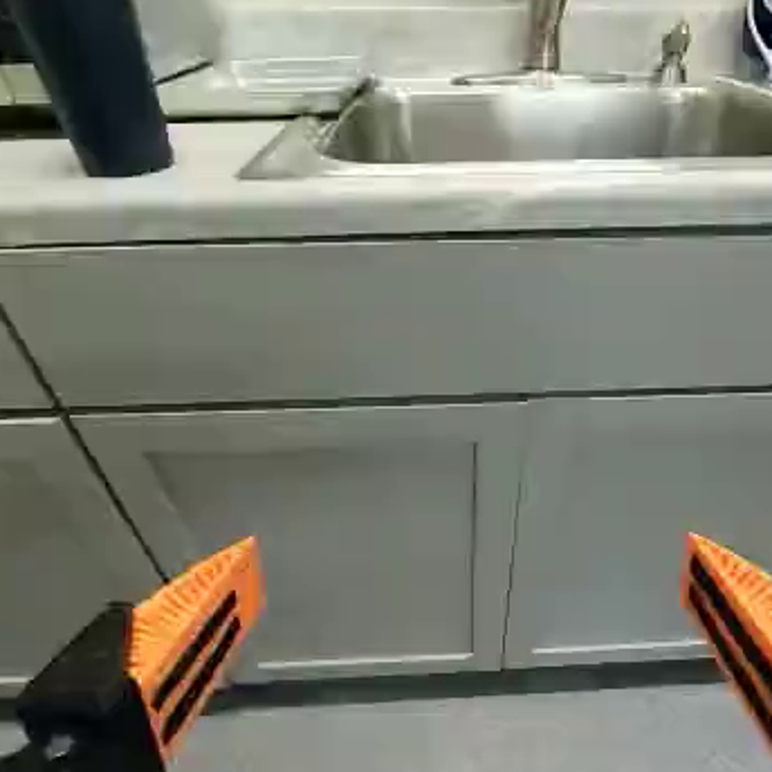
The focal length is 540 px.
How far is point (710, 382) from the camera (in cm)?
54.0
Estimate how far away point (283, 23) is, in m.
0.807
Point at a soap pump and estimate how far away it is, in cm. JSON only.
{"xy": [672, 50], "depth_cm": 77.0}
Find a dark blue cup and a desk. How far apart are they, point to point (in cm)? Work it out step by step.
Dark blue cup: at (77, 41), depth ≈ 36.7 cm
Desk: at (405, 209), depth ≈ 41.5 cm
Difference in the image plane ≈ 24.6 cm
Depth difference = 41.5 - 36.7 = 4.8 cm
Distance = √(difference in the image plane² + depth difference²) = √(24.6² + 4.8²) = 25.1 cm
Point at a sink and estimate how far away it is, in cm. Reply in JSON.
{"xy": [604, 129], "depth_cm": 79.7}
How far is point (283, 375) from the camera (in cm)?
51.2
